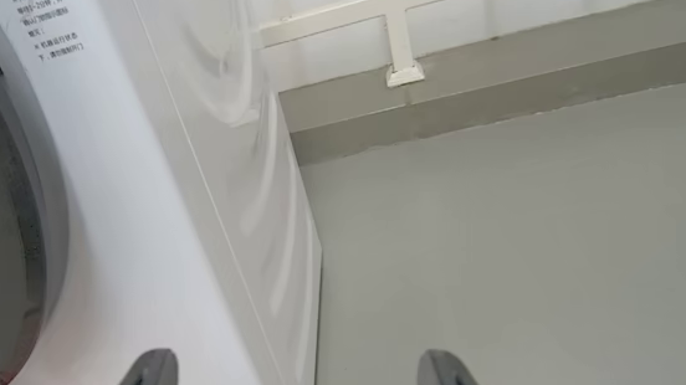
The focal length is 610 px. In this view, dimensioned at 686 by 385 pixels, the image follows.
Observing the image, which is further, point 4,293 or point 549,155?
point 549,155

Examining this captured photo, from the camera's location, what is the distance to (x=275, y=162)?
71.0 centimetres

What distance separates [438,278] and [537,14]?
0.757 m

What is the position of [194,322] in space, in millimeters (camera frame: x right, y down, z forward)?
(-112, 97, 447)

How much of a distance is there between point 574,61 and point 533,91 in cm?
8.2

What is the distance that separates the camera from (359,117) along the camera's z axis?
3.968 ft

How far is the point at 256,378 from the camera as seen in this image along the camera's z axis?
476 mm

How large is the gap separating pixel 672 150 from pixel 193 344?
81.2cm

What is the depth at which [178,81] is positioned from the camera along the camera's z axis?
44.1 centimetres

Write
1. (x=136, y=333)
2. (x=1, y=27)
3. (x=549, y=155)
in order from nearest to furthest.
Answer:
(x=1, y=27) → (x=136, y=333) → (x=549, y=155)

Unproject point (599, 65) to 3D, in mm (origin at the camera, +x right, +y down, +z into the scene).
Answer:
(434, -209, 1161)

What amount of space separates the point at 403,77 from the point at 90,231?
3.126 ft

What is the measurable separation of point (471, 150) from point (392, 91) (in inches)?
8.95

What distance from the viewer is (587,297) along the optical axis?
734mm

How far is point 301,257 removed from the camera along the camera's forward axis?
0.749 m

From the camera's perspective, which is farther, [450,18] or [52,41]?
[450,18]

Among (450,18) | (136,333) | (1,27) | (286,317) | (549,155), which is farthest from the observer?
(450,18)

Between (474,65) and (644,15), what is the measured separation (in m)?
0.324

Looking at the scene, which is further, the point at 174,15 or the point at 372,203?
the point at 372,203

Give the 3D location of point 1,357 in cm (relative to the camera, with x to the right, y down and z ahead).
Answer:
(-24.5, 11.5, 40.5)

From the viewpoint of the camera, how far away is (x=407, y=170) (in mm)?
1122

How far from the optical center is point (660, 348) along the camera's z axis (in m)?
0.641

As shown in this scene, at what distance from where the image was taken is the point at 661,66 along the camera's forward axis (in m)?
1.156
